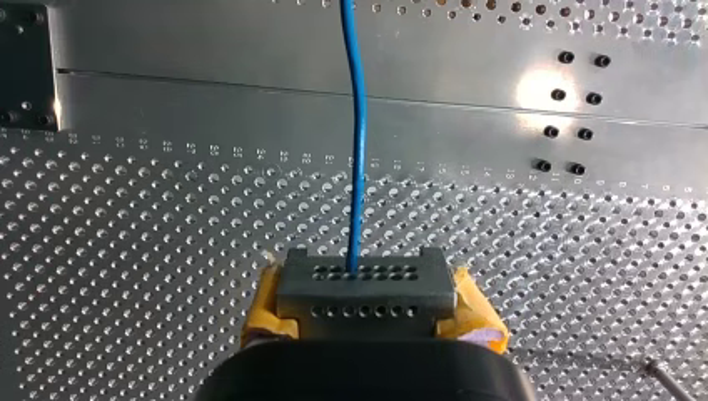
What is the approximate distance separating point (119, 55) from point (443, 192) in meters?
0.294

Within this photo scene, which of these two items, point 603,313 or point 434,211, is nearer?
point 434,211

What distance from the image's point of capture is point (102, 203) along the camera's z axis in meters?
0.450

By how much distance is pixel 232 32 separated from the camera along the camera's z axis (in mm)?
406

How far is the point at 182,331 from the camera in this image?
0.490 meters

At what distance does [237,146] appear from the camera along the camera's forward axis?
17.12 inches

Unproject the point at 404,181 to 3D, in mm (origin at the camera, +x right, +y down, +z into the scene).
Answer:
(43, -30, 447)

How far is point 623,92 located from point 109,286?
48.9 cm

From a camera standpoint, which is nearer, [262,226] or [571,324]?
[262,226]

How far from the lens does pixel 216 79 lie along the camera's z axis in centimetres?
41.7

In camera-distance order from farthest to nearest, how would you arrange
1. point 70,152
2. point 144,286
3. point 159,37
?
point 144,286 > point 70,152 > point 159,37

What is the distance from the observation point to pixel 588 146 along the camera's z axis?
0.436m

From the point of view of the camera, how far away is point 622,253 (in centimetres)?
46.7

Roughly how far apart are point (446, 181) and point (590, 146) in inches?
4.96

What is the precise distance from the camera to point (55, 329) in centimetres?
48.9

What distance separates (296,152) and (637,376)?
1.331ft

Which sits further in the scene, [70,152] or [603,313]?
[603,313]

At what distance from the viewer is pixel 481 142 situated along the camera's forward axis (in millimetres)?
435

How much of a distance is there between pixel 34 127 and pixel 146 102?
96mm

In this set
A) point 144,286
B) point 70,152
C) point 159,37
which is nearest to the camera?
point 159,37

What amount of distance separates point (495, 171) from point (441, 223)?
0.065 meters

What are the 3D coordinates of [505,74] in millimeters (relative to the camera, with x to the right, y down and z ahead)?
(123, -116, 417)

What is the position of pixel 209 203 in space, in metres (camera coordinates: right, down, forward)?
(-0.131, -0.010, 0.450)
